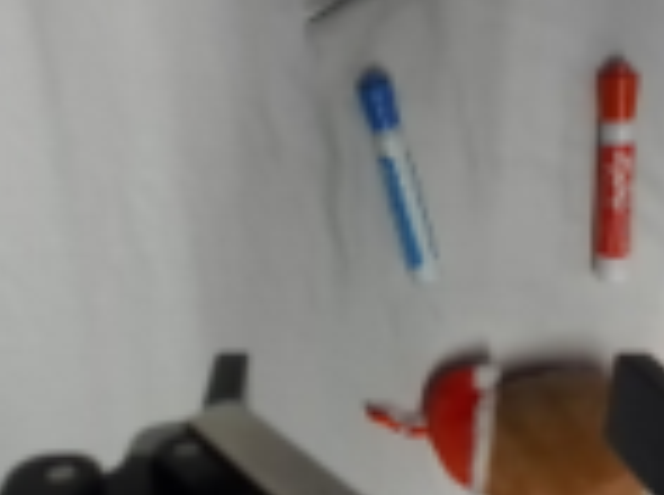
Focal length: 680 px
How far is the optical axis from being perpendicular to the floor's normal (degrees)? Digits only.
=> 70
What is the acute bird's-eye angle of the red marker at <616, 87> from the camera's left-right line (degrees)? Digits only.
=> 84
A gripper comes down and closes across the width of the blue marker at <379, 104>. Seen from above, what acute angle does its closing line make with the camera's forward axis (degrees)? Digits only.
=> 73
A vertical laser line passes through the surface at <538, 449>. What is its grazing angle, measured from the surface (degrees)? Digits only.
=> 43
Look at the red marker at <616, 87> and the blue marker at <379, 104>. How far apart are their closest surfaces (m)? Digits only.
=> 0.093
